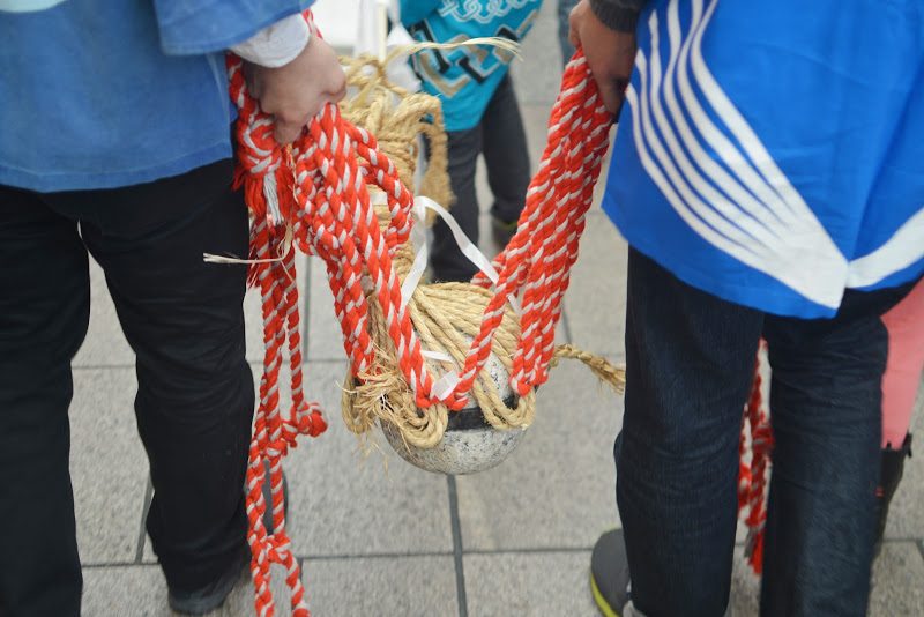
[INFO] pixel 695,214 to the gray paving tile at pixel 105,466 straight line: 127.9 centimeters
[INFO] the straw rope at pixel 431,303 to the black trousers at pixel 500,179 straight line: 102.6 centimeters
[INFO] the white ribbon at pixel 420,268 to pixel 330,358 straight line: 83.0 centimeters
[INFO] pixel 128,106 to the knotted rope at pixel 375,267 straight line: 42.2 centimeters
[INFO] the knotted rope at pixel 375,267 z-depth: 218.1 centimeters
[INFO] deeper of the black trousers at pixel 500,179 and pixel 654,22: The black trousers at pixel 500,179
